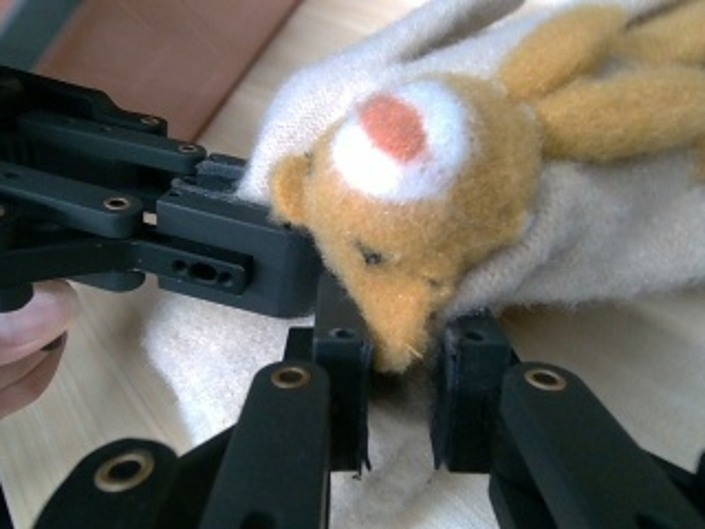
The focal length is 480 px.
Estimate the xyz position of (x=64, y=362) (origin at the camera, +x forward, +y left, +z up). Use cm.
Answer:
(23.2, 14.2, -4.9)

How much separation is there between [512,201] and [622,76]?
2.8cm

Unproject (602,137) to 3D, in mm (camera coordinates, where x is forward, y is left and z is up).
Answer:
(76, -39, 20)

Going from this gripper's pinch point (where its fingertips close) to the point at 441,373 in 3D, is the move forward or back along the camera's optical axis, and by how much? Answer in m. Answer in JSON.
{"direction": "back", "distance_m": 0.030}

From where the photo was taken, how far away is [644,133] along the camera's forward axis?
75 mm

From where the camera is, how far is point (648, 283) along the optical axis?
0.280 ft

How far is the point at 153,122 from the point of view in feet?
0.472

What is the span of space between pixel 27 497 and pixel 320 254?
210 mm

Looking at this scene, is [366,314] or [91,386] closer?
[366,314]

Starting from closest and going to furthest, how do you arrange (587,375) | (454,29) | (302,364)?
(302,364) < (454,29) < (587,375)

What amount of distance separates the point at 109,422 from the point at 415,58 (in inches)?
7.53

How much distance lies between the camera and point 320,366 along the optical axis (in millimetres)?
69

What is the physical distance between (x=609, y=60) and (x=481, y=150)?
0.098 ft

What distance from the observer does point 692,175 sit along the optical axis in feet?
0.268

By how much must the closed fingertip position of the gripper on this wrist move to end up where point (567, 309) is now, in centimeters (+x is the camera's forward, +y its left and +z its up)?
(1.6, -5.1, -0.6)

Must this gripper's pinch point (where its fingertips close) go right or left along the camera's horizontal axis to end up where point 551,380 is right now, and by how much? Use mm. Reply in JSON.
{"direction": "right", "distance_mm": 23}

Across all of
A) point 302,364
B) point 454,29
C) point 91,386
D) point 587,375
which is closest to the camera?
point 302,364

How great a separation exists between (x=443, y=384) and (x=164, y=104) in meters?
0.188

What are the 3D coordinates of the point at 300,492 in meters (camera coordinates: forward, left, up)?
(0.047, 0.005, -0.023)

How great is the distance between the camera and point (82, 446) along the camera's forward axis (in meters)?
0.204

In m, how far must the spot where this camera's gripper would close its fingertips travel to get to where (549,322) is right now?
0.051

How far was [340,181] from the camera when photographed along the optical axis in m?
0.077

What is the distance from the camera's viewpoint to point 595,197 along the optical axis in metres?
0.089

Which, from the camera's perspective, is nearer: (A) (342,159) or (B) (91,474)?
(B) (91,474)

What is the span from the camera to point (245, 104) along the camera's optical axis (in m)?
0.227

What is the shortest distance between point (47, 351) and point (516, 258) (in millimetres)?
147
